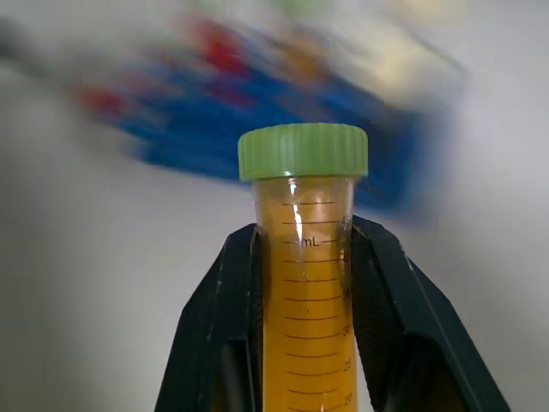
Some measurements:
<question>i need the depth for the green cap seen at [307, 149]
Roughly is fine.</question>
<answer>3 inches</answer>
